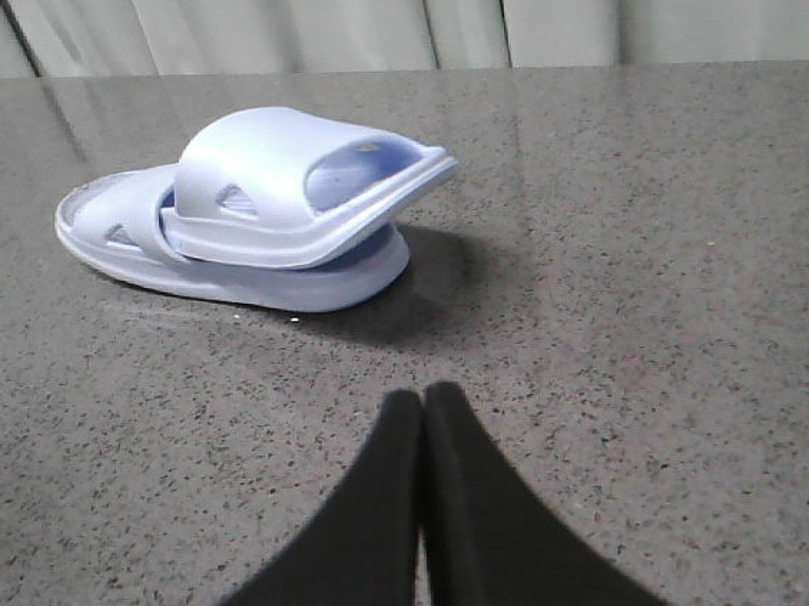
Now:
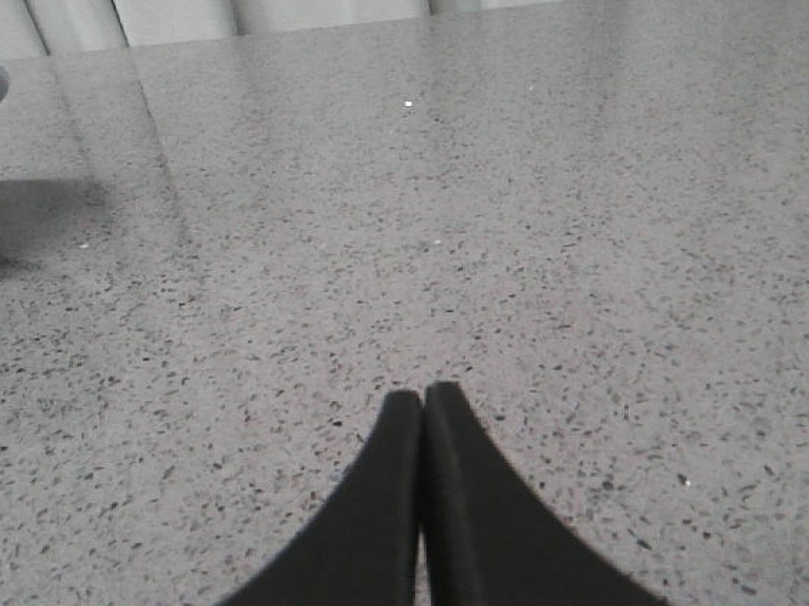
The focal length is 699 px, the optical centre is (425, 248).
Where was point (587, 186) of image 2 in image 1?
out of view
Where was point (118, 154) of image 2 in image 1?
[517, 214]
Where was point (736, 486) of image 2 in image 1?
out of view
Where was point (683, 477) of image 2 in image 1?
out of view
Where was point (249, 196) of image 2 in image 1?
[660, 305]
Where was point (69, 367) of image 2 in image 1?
hidden
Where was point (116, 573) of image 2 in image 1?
out of view
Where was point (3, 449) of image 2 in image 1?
hidden
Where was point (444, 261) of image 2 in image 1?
out of view
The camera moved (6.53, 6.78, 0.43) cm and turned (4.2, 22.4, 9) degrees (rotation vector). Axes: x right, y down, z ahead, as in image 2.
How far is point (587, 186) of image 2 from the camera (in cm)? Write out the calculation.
In image 1: out of view, so can't triangulate
Estimated depth ≈ 30.4 cm
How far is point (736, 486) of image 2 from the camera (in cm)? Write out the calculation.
In image 1: out of view, so can't triangulate
Estimated depth ≈ 16.8 cm
